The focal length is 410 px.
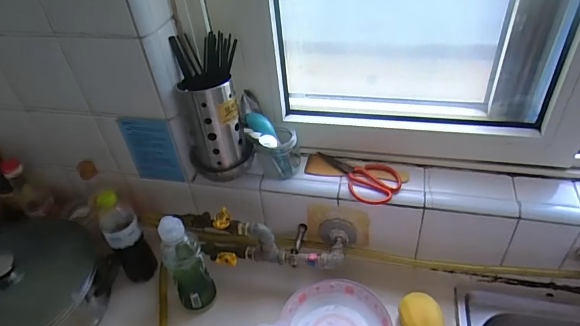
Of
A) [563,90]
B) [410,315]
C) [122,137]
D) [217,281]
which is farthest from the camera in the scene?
[217,281]

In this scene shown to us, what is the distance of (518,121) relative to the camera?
27.82 inches

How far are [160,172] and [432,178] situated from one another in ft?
1.772

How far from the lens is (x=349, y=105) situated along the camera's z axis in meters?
0.787

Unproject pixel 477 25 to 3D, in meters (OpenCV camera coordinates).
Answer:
(0.306, -0.225, 0.662)

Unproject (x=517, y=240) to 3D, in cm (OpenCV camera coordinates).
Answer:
(40.9, 13.8, 72.9)

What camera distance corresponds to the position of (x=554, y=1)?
58.4 centimetres

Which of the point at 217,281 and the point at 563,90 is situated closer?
the point at 563,90

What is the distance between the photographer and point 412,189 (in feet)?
2.409

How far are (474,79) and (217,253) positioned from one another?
1.883 ft

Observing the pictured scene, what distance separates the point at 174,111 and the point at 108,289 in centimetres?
39.1

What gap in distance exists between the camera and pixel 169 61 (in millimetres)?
696

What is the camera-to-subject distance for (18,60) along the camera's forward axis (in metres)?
0.730

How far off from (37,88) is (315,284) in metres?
0.652

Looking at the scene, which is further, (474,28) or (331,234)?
(331,234)

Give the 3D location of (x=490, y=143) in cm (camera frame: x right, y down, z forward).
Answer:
(36.9, -3.6, 74.8)

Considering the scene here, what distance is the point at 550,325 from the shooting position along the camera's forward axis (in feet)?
2.603

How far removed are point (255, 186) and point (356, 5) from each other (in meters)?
0.375

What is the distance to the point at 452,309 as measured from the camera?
0.744 metres

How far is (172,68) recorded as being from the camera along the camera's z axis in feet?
2.311

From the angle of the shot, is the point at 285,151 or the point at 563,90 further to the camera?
the point at 285,151

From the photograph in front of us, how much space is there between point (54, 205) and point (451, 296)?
842 mm

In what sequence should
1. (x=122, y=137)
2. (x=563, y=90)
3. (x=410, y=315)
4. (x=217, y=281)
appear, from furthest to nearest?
(x=217, y=281)
(x=122, y=137)
(x=410, y=315)
(x=563, y=90)
